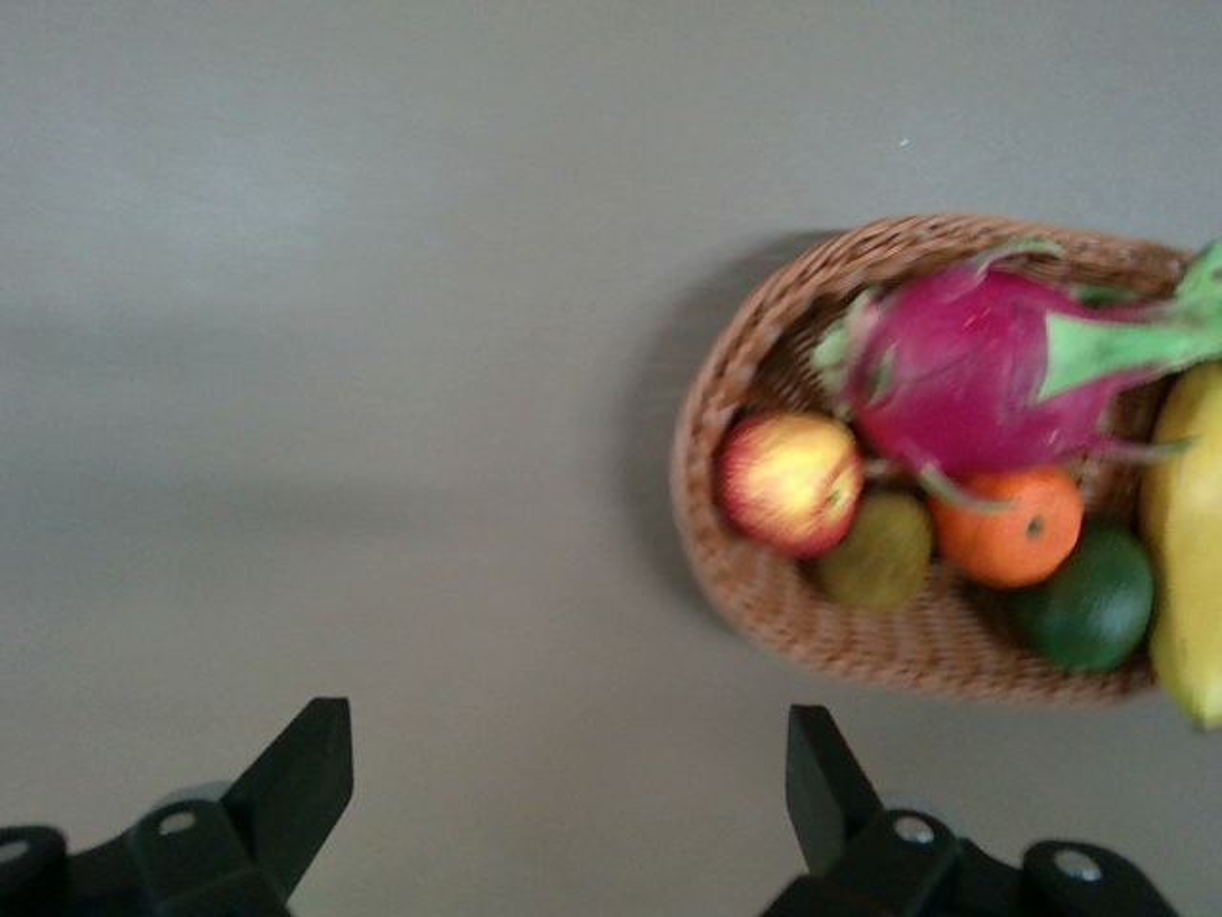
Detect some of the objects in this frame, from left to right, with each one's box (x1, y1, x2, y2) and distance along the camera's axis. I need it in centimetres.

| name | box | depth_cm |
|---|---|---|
| brown wicker basket | [672, 214, 1191, 703] | 41.4 |
| red yellow apple | [718, 413, 865, 558] | 35.5 |
| brown kiwi | [802, 489, 934, 611] | 38.1 |
| pink dragon fruit | [811, 239, 1222, 501] | 30.7 |
| orange fruit | [930, 466, 1085, 588] | 36.2 |
| green avocado | [1004, 518, 1155, 672] | 37.0 |

